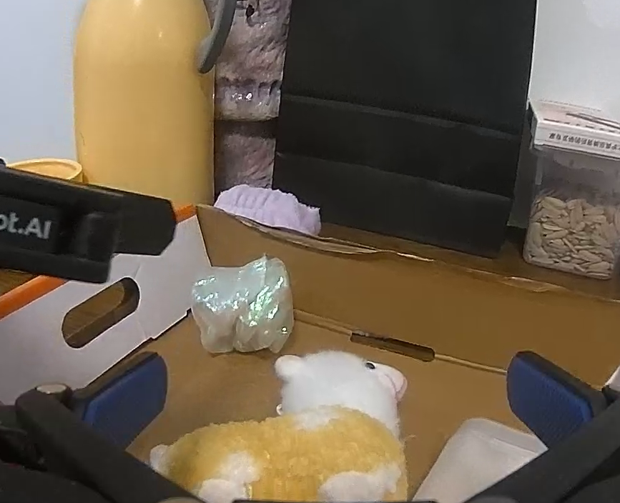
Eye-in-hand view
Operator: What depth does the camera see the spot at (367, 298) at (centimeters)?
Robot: 35.4
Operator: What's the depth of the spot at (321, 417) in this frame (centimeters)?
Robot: 21.0
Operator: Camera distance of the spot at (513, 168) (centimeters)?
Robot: 46.8
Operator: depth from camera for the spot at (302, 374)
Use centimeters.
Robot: 25.4
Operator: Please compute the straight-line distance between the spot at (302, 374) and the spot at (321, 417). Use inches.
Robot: 1.8
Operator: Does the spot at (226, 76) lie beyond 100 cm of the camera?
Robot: No.
